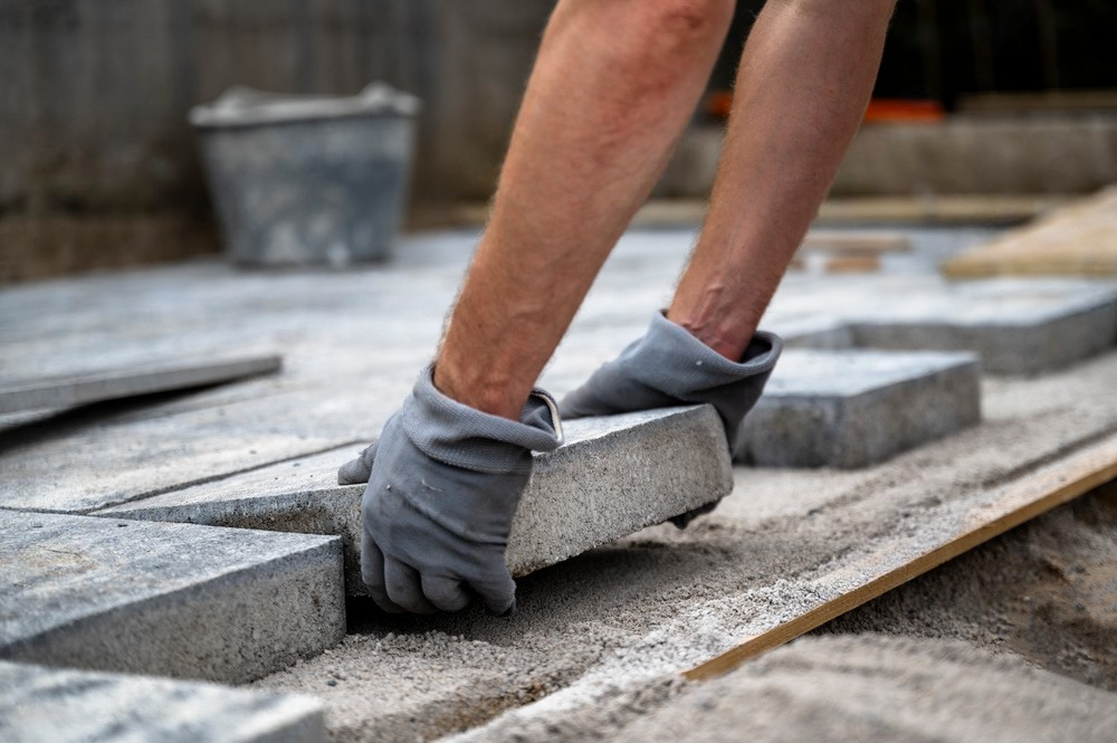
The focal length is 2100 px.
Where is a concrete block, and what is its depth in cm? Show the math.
Location: (546, 517)
Edges: (99, 513), (729, 468)
Size in pixels = √((729 − 99)² + (513 − 468)²) = 632 px
Real size ≈ 49.2 cm
Depth = focal length × real size / size in pixels = 2100 × 49.2 / 632 = 163.5 cm
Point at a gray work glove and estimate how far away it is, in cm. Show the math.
Location: (445, 501)
Edges: (402, 610), (478, 411)
Size in pixels = √((478 − 402)² + (610 − 411)²) = 213 px
Real size ≈ 15.6 cm
Depth = focal length × real size / size in pixels = 2100 × 15.6 / 213 = 153.8 cm
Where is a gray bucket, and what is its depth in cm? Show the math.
Location: (308, 174)
Edges: (208, 174), (409, 172)
Size in pixels = √((409 − 208)² + (174 − 172)²) = 201 px
Real size ≈ 34.0 cm
Depth = focal length × real size / size in pixels = 2100 × 34.0 / 201 = 355.2 cm
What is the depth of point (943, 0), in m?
4.69
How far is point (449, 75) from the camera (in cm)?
443.3
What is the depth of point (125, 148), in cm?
365.4
